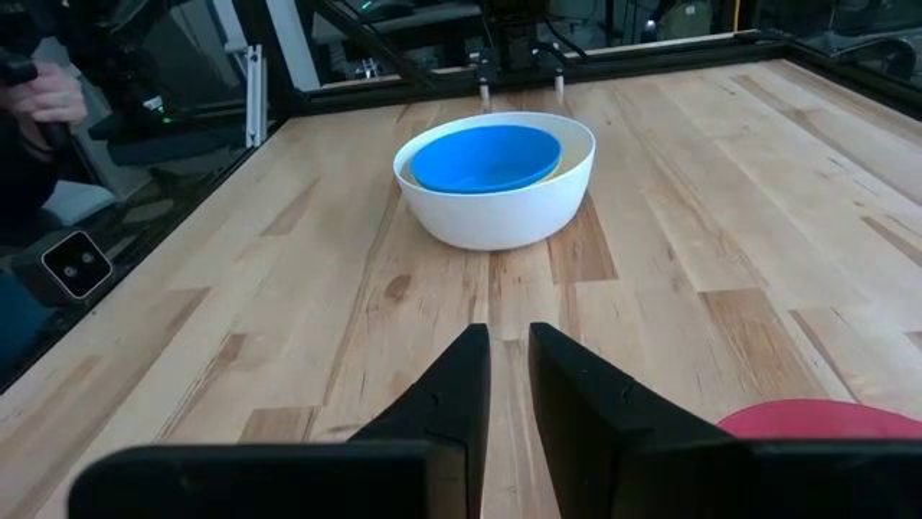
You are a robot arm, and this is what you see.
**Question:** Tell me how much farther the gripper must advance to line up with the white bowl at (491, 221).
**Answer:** 217 mm

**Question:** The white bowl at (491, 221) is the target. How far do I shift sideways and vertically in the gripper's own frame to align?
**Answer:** right 7 mm, down 32 mm

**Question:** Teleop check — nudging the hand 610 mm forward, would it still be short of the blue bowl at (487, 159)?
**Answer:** no

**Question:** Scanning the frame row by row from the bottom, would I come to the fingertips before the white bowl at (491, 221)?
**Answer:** yes

